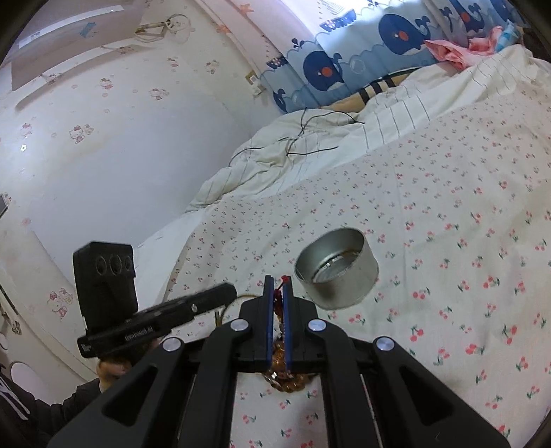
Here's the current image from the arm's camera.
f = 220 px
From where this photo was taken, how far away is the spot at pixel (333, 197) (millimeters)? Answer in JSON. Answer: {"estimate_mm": 473}
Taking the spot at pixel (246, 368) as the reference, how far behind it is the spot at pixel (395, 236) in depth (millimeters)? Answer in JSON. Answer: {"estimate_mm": 193}
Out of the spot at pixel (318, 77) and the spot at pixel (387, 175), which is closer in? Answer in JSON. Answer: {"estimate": "spot at pixel (387, 175)"}
